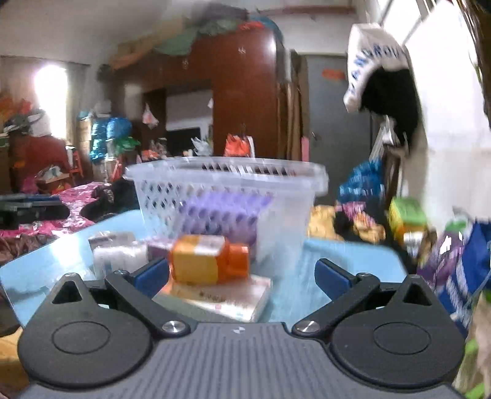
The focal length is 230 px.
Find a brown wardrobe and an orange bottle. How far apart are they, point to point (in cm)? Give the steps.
Brown wardrobe: at (241, 65), depth ~ 225.3 cm
Orange bottle: at (198, 259), depth ~ 20.7 cm
Gap across the image ~ 165.3 cm
Depth gap = 225.3 - 20.7 = 204.6 cm
Distance = sqrt(gap across the image**2 + depth gap**2) = sqrt(165.3**2 + 204.6**2) = 263.0 cm
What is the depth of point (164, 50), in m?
2.478
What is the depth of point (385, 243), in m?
0.858
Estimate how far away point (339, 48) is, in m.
2.244
